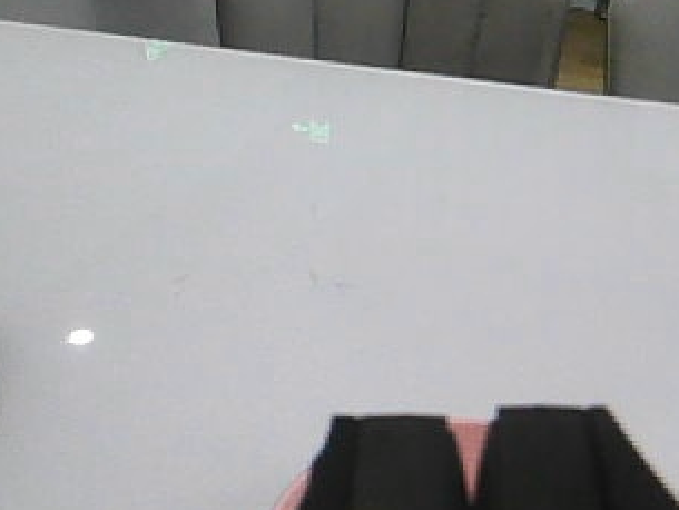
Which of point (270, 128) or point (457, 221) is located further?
point (270, 128)

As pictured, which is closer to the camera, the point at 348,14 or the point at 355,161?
the point at 355,161

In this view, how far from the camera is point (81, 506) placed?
469mm

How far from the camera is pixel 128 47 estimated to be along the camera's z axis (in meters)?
1.05

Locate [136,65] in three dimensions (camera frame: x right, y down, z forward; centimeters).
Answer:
(-18.0, -17.0, 99.9)

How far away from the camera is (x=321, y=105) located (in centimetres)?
90.4

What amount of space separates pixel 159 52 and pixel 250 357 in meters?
0.54

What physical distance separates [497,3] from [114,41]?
0.49 m

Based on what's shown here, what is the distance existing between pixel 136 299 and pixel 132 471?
0.15 metres

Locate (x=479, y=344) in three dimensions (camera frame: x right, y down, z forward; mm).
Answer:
(73, 47, 571)

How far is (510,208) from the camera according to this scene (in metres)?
0.72

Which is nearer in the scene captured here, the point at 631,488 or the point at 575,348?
the point at 631,488

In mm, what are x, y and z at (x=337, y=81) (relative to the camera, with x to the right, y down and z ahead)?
(-2, -152, 956)

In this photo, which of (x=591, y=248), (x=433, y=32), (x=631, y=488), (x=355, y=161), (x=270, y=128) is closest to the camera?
(x=631, y=488)

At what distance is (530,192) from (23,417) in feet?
1.20

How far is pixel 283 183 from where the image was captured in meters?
0.76

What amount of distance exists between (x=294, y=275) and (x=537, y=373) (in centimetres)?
16.5

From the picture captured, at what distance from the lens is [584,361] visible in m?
0.55

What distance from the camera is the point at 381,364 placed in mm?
556

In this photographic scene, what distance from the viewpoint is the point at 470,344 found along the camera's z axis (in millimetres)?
571

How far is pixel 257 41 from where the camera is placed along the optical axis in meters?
1.42

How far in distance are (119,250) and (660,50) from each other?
2.524 ft

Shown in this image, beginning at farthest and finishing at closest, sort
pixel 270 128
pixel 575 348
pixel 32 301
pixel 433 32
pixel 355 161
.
1. pixel 433 32
2. pixel 270 128
3. pixel 355 161
4. pixel 32 301
5. pixel 575 348
